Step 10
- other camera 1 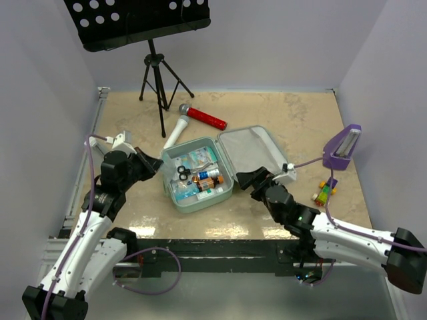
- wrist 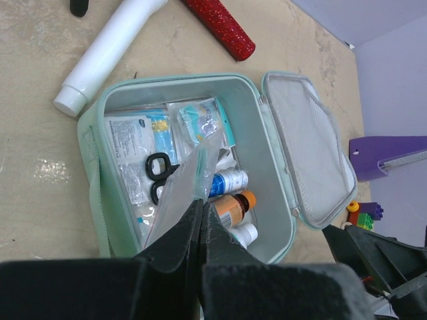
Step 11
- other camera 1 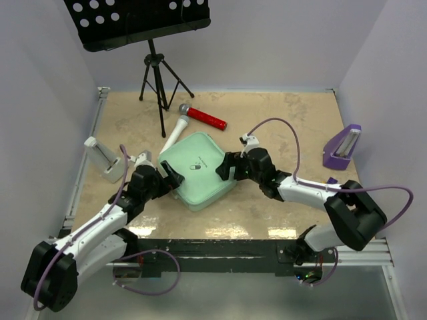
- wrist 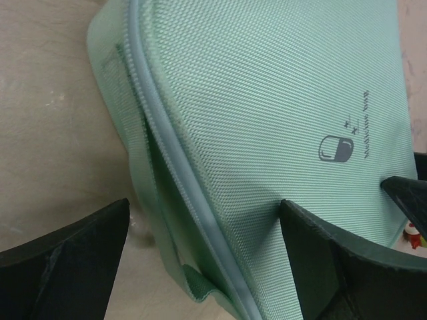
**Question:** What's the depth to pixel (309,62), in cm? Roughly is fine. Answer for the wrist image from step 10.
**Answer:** Estimated at 64 cm.

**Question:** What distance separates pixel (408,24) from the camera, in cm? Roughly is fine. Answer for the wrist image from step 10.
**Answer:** 77 cm or so.

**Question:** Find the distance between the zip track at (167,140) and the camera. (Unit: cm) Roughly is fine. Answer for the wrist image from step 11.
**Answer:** It's 11 cm away.

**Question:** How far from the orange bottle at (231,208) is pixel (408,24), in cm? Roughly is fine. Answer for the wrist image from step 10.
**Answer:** Estimated: 84 cm.

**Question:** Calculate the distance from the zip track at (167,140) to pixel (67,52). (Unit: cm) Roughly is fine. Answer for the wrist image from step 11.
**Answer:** Somewhere around 10 cm.

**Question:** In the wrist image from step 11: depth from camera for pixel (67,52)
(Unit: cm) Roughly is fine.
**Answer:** It's about 15 cm away.

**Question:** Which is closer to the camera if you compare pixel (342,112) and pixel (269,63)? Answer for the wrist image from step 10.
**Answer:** Pixel (269,63), it seems.

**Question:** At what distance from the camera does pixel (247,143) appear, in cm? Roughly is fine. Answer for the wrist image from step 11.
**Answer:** Pixel (247,143) sits about 13 cm away.

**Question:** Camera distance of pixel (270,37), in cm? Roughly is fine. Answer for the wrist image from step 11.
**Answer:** About 14 cm from the camera.

